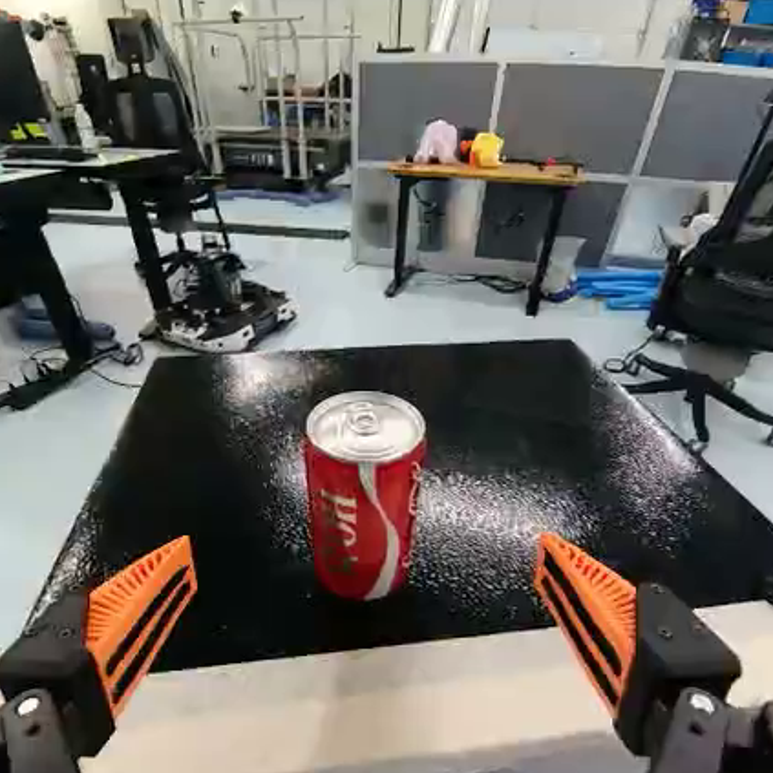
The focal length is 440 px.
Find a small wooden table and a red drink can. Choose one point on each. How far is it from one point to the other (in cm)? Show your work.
Small wooden table: pixel (488, 172), depth ~ 220.4 cm
Red drink can: pixel (366, 497), depth ~ 19.5 cm
Gap in the image plane ~ 157.8 cm
Depth gap = 220.4 - 19.5 = 200.9 cm
Total distance = sqrt(gap in the image plane**2 + depth gap**2) = sqrt(157.8**2 + 200.9**2) = 255.5 cm
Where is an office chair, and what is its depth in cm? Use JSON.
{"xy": [759, 271], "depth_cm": 137.7}
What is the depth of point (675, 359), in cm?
213.3
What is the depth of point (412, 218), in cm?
289.5
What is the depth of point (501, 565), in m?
0.267
